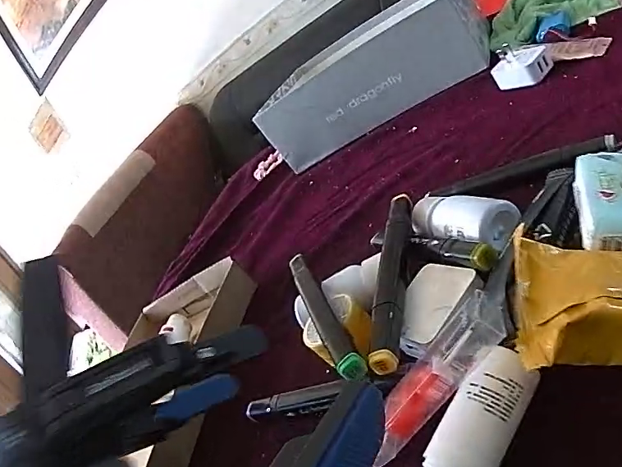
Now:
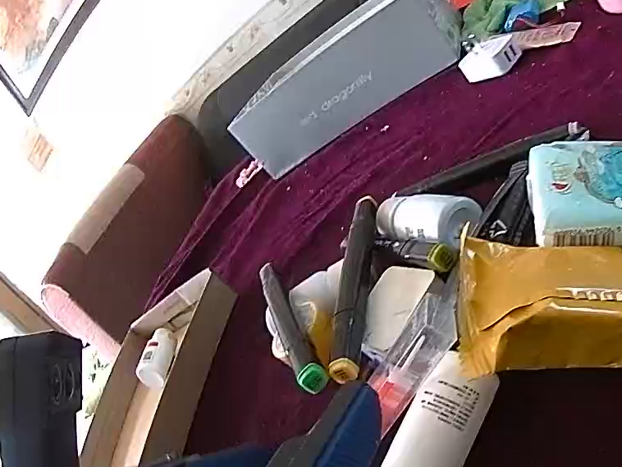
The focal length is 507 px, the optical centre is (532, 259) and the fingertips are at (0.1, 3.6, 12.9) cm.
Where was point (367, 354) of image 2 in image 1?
[403, 348]
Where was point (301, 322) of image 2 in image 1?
[337, 312]
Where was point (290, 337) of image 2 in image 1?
[326, 327]
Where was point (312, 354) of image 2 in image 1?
[350, 345]
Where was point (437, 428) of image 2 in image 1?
[483, 419]
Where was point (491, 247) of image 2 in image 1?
[541, 248]
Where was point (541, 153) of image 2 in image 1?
[588, 162]
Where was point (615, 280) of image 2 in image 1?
out of view
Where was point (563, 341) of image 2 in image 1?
[611, 339]
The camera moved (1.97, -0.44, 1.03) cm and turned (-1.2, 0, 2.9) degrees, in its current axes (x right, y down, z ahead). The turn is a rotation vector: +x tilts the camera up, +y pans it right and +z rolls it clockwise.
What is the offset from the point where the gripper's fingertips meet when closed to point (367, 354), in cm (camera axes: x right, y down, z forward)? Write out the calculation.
Same point in image 1: (403, 348)
Lens distortion: too large to triangulate
Estimated depth ≈ 23.2 cm
Right of the camera ≈ -8.0 cm
Down from the camera ≈ 4.6 cm
Offset = (right, down, depth) - fingertips = (-8.0, 4.6, 23.2) - (0.1, 3.6, 12.9) = (-8.1, 1.0, 10.3) cm
Between the fingers? no
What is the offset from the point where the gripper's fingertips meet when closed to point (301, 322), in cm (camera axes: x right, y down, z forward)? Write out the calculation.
Same point in image 1: (337, 312)
Lens distortion: too large to triangulate
Estimated depth ≈ 25.2 cm
Right of the camera ≈ -12.5 cm
Down from the camera ≈ 3.4 cm
Offset = (right, down, depth) - fingertips = (-12.5, 3.4, 25.2) - (0.1, 3.6, 12.9) = (-12.6, -0.2, 12.3) cm
Between the fingers? no
